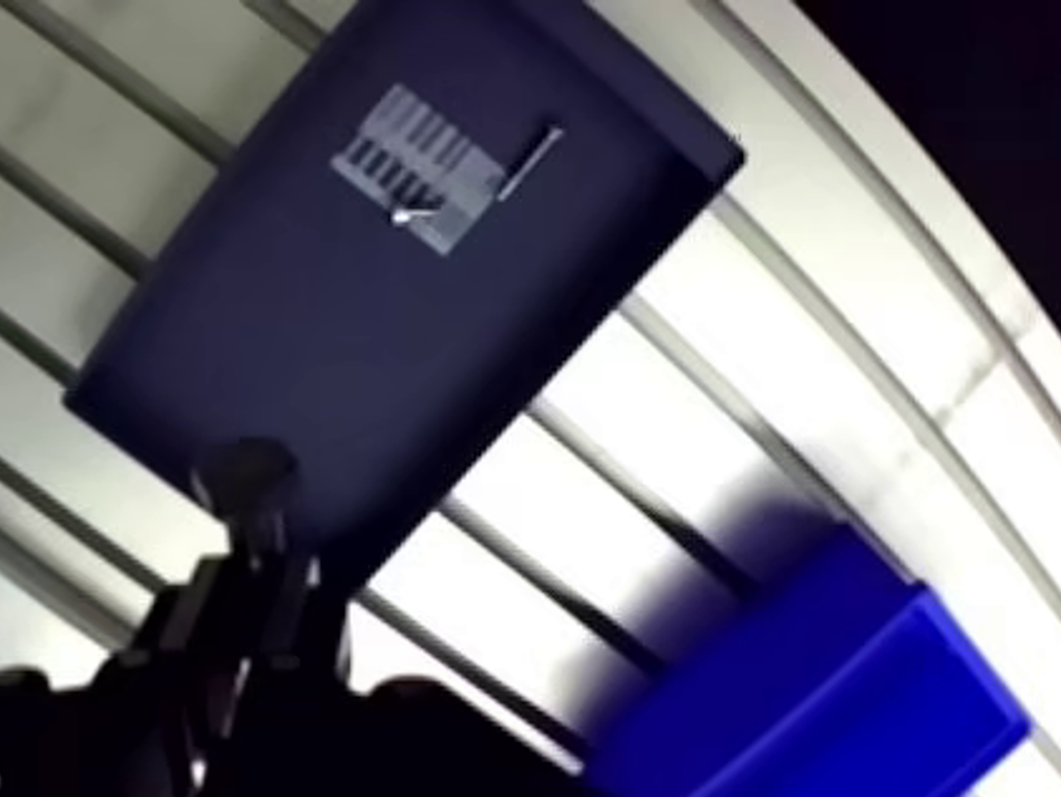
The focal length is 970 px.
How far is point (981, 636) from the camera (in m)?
0.396
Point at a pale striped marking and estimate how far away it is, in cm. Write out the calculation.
Position in the image: (414, 157)
Opposite edges: (364, 121), (477, 218)
Apparent size = √((477 − 364)² + (218 − 121)²) = 149 px
True size ≈ 5.0 cm
Depth = focal length × true size ÷ apparent size = 970 × 5.0 ÷ 149 = 32.6 cm
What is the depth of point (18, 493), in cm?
35.7
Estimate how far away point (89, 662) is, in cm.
36.9
